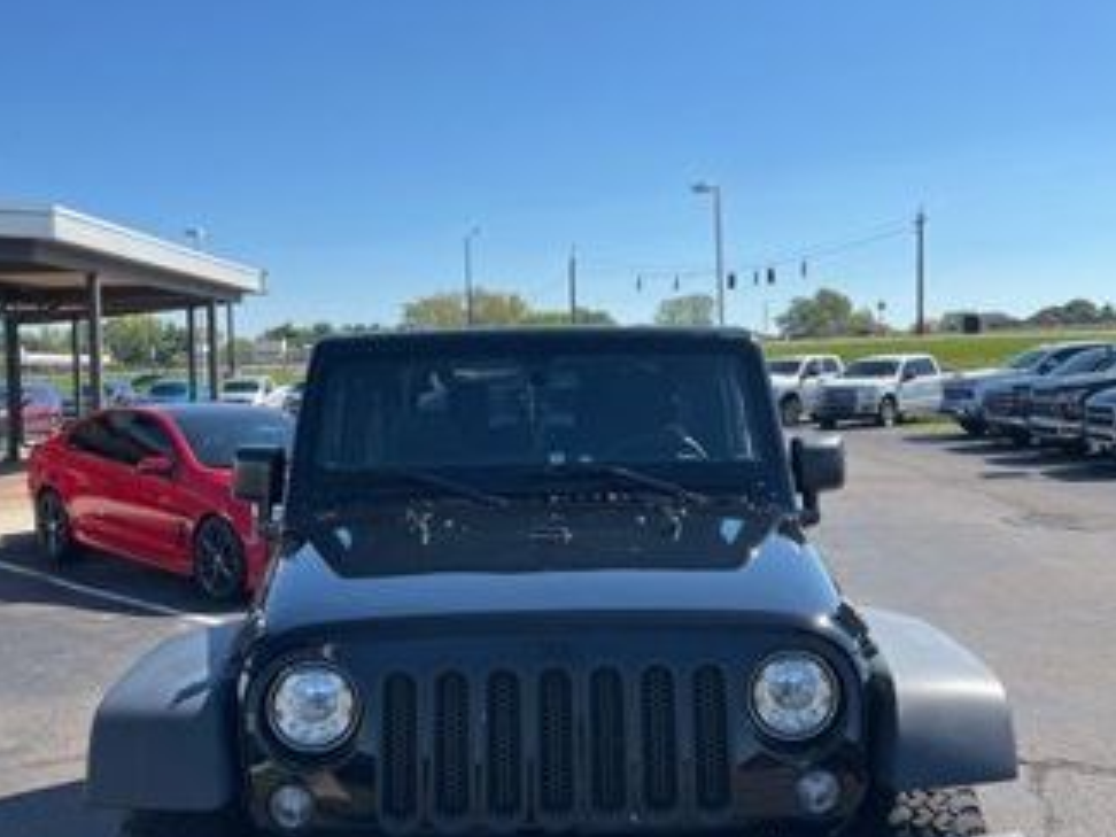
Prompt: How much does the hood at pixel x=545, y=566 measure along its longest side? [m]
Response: 1.32

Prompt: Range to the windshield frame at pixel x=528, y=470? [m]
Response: 4.39

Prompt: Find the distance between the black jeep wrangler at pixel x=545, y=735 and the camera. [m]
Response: 3.19

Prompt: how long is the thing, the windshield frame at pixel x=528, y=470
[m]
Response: 1.40

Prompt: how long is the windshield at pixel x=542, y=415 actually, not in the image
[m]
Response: 1.38

